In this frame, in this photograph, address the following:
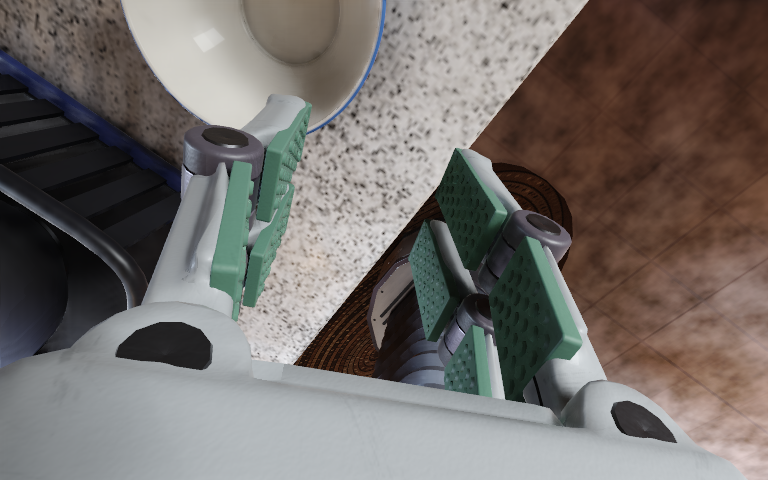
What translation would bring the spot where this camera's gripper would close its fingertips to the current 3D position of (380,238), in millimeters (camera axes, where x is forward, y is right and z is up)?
(197, 3, -8)

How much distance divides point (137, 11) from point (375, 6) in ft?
0.45

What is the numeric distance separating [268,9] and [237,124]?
0.274 feet

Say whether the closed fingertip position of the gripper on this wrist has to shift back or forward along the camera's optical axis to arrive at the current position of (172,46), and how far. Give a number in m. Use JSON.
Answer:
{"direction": "forward", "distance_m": 0.109}

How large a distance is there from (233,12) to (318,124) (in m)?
0.11

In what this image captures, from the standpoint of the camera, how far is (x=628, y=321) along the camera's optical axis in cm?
132.5

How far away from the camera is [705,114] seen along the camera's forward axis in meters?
1.01

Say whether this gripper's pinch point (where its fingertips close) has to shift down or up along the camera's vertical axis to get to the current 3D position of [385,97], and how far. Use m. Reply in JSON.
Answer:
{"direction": "up", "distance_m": 0.092}

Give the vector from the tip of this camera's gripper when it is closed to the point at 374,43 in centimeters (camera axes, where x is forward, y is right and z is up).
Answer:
(6.9, 0.1, 9.2)

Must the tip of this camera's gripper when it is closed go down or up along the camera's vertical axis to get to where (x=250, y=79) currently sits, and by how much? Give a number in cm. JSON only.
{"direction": "up", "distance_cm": 10.1}

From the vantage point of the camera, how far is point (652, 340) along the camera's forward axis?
134.0 centimetres

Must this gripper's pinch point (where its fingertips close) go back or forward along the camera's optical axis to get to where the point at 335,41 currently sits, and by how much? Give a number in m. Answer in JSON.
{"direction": "forward", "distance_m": 0.124}

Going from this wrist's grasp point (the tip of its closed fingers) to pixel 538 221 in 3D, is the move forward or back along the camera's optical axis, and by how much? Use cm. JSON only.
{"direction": "back", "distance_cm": 3.3}

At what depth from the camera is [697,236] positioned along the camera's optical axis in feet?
3.79

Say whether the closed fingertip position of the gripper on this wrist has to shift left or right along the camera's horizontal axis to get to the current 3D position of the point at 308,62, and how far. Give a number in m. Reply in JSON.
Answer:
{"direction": "left", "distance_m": 0.046}

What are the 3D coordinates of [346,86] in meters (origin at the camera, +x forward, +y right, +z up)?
(0.236, -0.023, 0.094)

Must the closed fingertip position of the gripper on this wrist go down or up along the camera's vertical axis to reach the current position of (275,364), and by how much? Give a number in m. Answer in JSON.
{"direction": "down", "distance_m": 0.024}

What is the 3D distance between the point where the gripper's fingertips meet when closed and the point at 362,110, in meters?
0.17

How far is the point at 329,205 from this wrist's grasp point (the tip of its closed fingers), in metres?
0.20

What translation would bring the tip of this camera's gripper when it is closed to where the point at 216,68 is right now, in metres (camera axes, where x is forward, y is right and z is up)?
(0.126, -0.105, 0.105)
